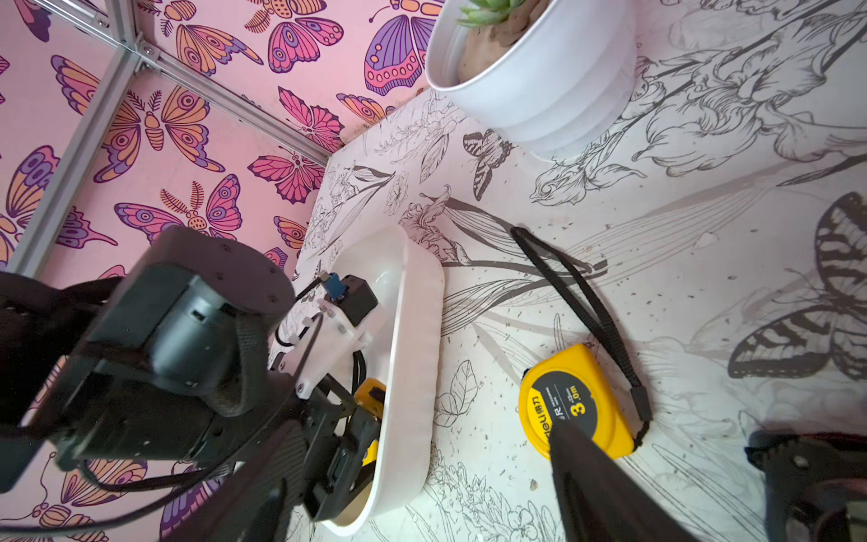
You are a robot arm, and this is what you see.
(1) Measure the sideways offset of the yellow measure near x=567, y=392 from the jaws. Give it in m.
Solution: Right: 0.082 metres
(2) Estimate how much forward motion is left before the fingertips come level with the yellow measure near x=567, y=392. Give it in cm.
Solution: About 6.7 centimetres
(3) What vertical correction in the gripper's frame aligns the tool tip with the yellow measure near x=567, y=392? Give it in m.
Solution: Down: 0.053 metres
